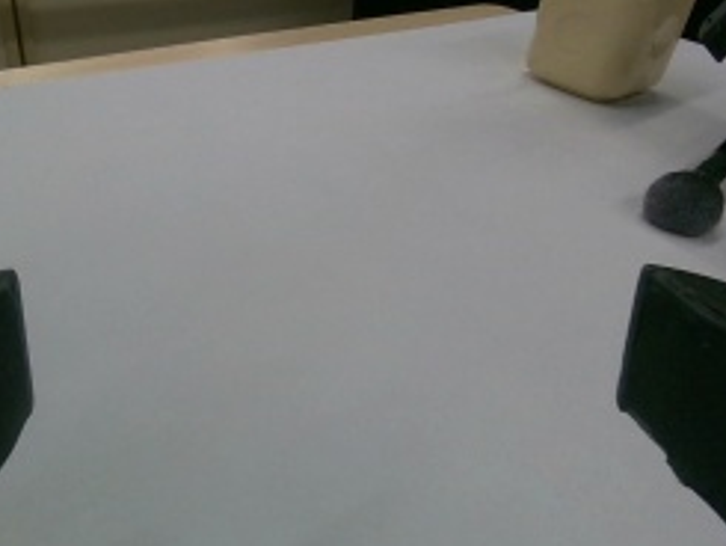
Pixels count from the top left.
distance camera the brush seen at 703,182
34.2 centimeters
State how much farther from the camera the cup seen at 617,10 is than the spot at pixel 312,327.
20.3 centimeters
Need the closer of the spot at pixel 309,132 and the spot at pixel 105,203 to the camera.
the spot at pixel 105,203
